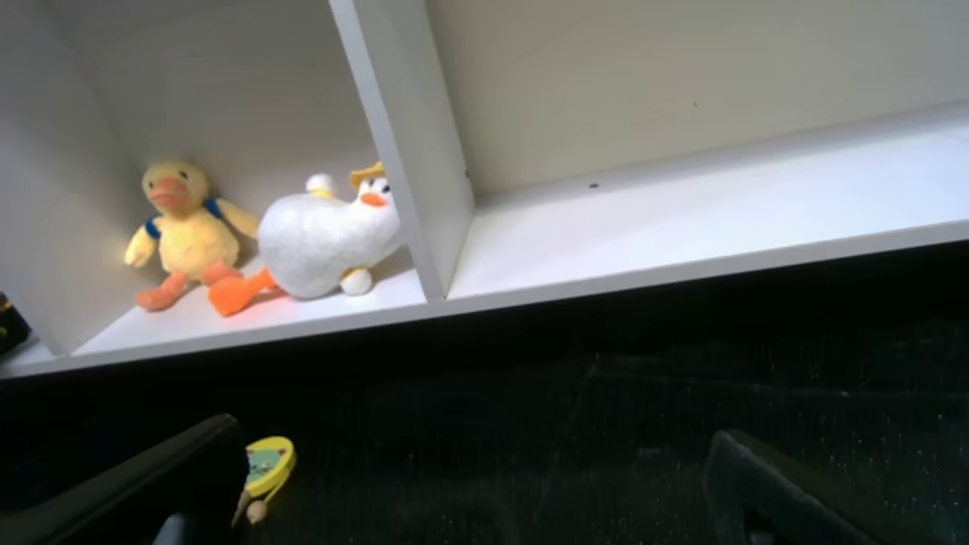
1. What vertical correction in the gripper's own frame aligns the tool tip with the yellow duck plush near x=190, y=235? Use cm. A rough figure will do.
down: 10
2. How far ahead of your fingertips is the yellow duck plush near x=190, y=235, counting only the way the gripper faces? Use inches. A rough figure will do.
13
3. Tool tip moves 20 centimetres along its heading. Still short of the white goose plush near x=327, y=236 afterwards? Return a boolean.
True
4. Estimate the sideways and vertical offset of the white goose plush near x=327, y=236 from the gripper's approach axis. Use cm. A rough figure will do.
left: 11, then down: 6
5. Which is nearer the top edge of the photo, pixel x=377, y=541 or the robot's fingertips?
The robot's fingertips
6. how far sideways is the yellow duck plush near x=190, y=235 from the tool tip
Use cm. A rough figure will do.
left: 27
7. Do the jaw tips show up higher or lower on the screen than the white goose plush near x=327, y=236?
Lower
